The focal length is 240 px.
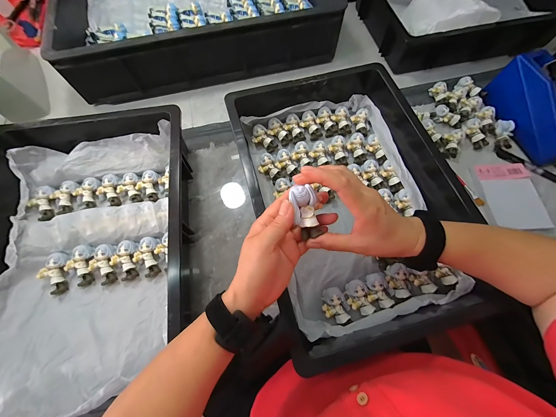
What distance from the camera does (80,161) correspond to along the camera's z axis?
427mm

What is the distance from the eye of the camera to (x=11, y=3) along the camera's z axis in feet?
2.13

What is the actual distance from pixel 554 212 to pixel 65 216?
0.83 meters

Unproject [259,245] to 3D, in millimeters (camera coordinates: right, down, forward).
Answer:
(-19, 37, 234)

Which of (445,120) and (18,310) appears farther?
(445,120)

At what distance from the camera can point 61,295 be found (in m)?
0.38

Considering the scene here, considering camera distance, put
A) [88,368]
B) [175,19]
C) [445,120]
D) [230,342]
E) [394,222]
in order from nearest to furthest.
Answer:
[230,342], [394,222], [88,368], [445,120], [175,19]

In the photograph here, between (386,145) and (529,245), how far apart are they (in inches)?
10.50

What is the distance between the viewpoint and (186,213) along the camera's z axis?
43.3 centimetres

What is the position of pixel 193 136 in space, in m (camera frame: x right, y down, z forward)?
(-0.179, -0.154, 0.506)

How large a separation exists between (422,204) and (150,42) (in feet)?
1.87

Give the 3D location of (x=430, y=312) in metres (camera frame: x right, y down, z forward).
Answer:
(0.215, 0.146, 0.333)

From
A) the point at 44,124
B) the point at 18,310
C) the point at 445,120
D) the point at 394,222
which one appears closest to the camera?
the point at 394,222

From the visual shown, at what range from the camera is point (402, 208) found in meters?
0.41

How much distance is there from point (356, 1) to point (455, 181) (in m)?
0.60

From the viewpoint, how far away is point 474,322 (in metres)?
0.55

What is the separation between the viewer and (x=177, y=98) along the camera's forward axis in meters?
0.55

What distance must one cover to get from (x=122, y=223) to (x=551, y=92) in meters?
0.75

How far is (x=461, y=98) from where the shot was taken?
49.6 centimetres

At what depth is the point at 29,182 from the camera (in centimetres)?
42.8

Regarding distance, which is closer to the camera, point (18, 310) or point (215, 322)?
point (215, 322)

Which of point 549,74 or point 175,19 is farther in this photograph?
point 175,19

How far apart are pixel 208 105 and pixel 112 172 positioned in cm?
24.8
